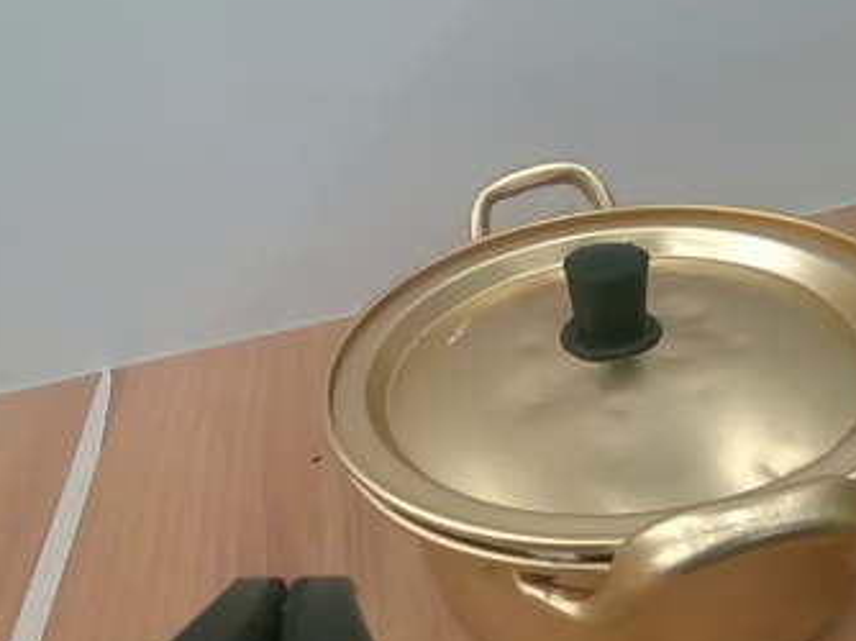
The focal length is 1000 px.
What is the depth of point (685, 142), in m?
0.466
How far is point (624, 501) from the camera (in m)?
0.232
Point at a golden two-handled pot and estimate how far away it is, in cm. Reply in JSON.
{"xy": [642, 421], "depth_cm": 24.9}
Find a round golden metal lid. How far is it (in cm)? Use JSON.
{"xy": [803, 357], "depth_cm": 26.2}
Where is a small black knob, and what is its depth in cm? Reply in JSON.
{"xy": [608, 326], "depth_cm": 26.9}
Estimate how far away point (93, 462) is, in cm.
43.5
